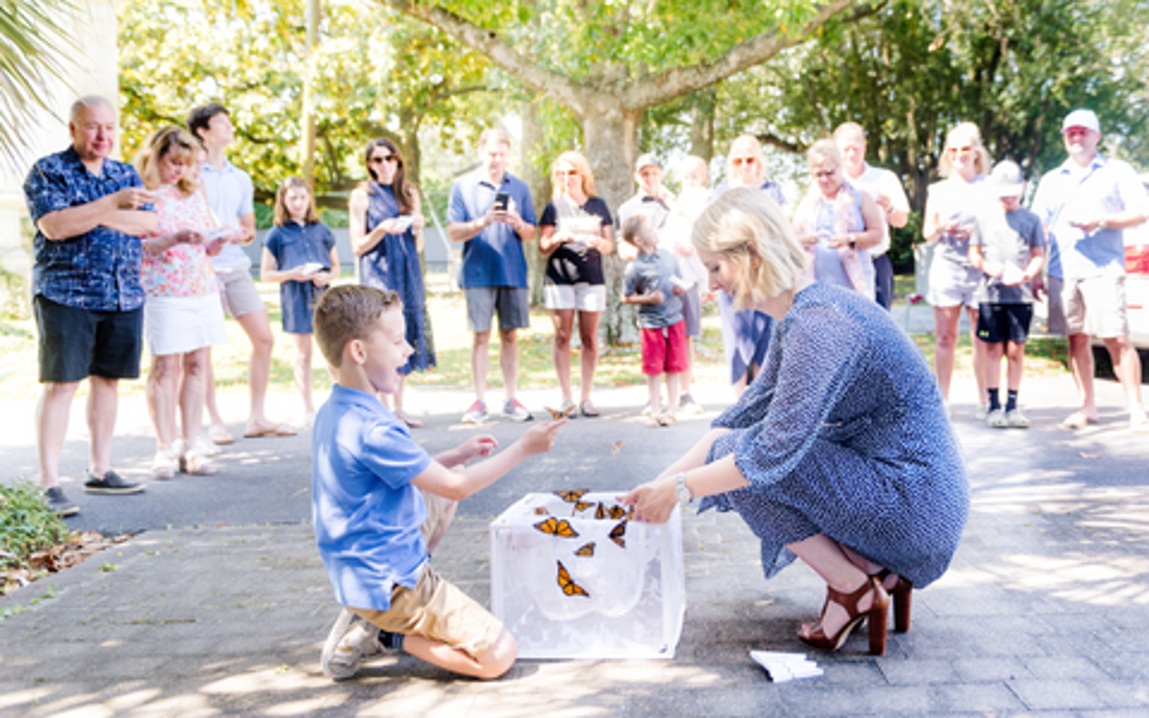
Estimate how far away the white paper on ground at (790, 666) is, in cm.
297.3
